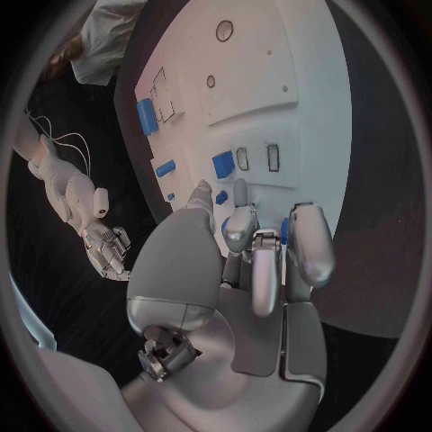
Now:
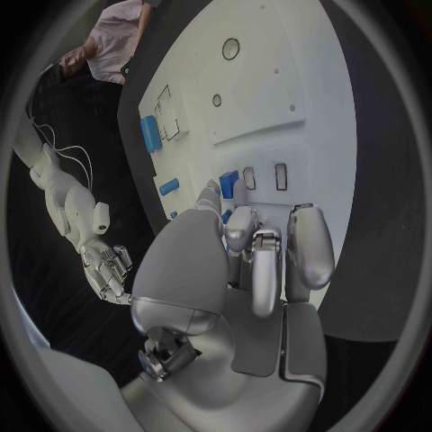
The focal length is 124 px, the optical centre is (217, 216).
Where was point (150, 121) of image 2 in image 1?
[146, 103]
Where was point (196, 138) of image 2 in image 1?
[191, 119]
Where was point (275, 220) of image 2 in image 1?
[268, 201]
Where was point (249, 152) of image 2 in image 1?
[242, 133]
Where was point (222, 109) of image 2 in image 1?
[216, 90]
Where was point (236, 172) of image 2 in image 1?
[229, 152]
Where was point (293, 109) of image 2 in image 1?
[286, 90]
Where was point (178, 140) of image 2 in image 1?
[174, 122]
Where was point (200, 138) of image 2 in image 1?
[195, 119]
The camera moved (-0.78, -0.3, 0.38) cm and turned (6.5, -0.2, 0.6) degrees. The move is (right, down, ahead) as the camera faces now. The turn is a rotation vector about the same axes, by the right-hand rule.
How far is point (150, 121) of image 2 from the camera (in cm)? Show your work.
In image 1: (146, 103)
Lens distortion: too large to triangulate
Depth by eye ≈ 18.8 cm
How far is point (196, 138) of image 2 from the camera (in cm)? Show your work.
In image 1: (191, 119)
Lens distortion: too large to triangulate
Depth by eye ≈ 16.7 cm
